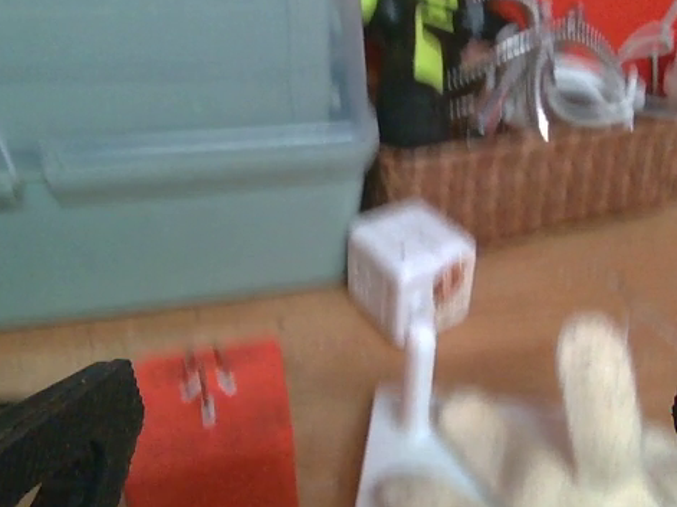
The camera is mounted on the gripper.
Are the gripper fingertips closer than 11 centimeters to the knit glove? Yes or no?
no
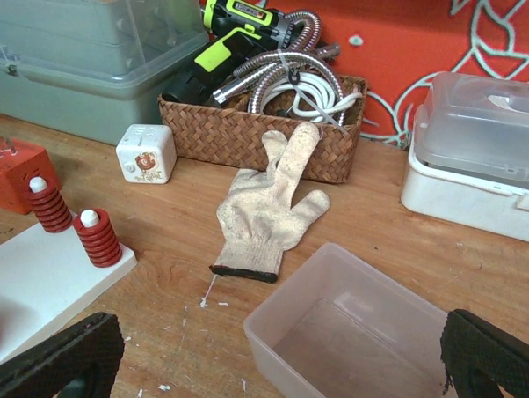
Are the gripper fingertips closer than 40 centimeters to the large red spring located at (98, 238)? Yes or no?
yes
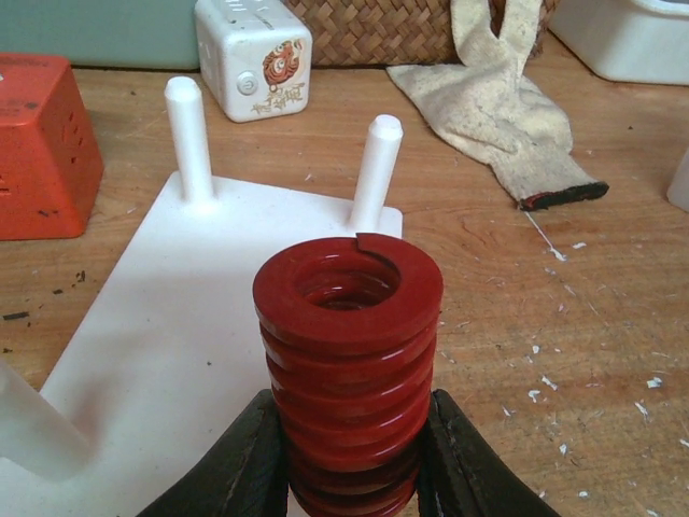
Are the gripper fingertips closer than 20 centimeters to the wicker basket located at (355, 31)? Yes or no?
no
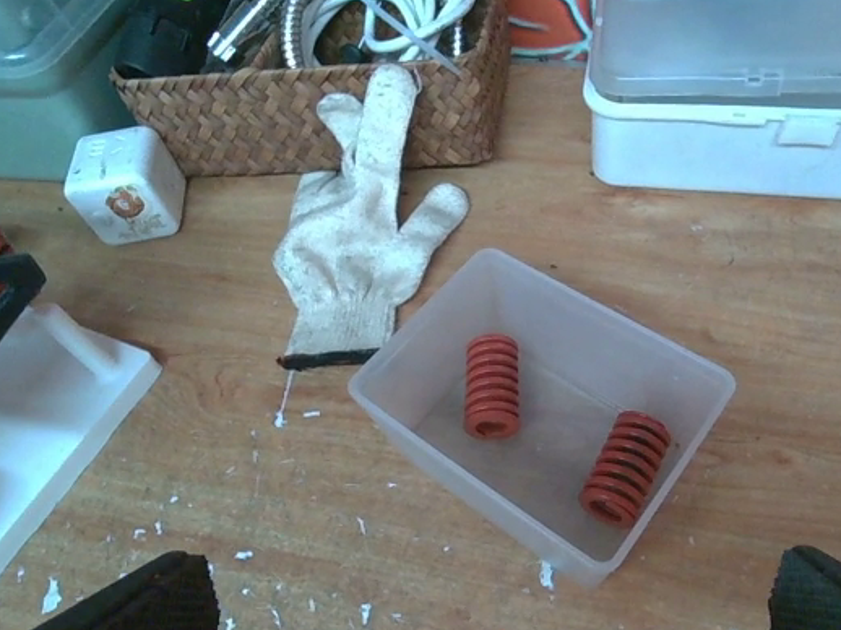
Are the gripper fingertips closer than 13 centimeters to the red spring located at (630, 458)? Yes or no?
no
